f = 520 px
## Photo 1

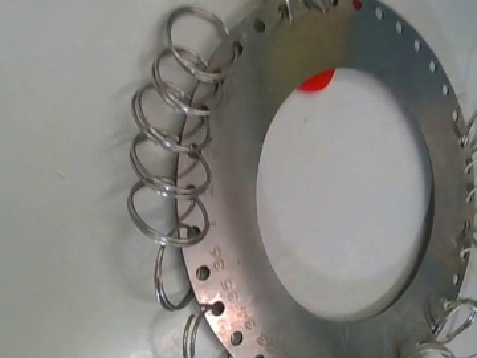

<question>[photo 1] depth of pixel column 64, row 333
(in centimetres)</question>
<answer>12.4 cm</answer>
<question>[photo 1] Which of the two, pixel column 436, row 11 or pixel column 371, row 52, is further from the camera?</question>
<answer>pixel column 436, row 11</answer>
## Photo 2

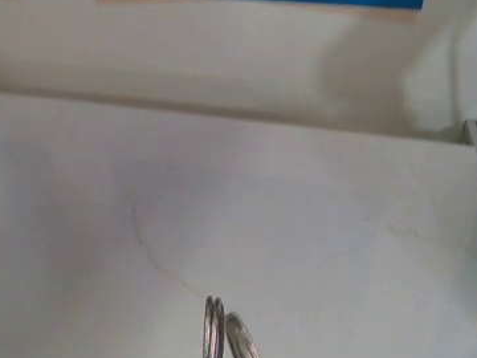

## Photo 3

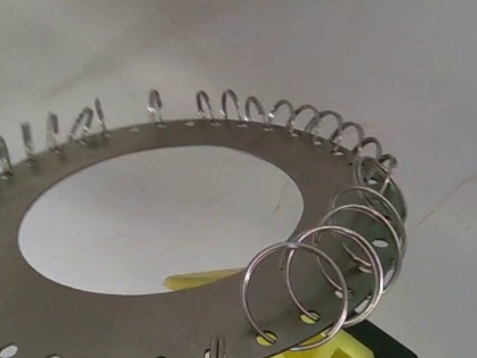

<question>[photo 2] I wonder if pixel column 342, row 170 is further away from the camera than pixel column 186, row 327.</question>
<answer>yes</answer>
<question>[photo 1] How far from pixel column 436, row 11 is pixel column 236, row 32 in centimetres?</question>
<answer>10.5 cm</answer>
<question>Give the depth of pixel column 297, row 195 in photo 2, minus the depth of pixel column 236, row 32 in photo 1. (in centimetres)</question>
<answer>33.4 cm</answer>
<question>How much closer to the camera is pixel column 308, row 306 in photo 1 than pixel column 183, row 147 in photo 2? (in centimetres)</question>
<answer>40.2 cm</answer>
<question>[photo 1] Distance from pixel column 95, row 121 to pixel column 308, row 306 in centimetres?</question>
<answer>9.1 cm</answer>
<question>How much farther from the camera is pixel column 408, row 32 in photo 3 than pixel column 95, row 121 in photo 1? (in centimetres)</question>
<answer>21.9 cm</answer>
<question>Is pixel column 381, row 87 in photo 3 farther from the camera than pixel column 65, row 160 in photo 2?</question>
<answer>no</answer>
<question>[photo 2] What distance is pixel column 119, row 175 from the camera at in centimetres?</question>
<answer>51.5 cm</answer>
